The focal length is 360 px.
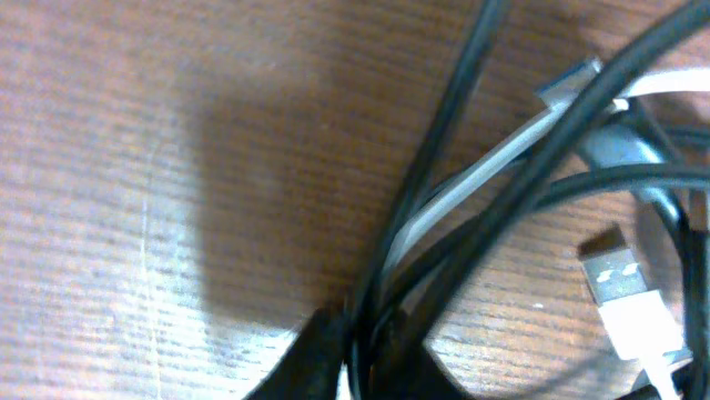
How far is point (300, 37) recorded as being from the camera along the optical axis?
3.07 inches

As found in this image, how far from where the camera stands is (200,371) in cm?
9.7

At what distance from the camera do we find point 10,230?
0.275 feet

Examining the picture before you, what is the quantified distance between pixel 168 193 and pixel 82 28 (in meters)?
0.038

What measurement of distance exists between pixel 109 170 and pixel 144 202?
1.0 cm

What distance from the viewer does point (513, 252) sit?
9.5 cm

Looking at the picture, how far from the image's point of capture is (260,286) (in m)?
0.092

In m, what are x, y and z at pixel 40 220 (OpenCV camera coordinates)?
(-0.075, 0.005, 0.084)

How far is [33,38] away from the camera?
0.074m

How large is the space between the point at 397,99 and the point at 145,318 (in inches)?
3.29

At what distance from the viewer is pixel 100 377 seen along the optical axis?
0.095m

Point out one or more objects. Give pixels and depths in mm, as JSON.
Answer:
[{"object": "white plug", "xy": [621, 283], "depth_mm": 97}]

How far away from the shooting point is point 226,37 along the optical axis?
77 mm

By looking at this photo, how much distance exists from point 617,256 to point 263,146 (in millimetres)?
96

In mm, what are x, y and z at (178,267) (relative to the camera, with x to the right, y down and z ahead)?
(-45, 16, 89)
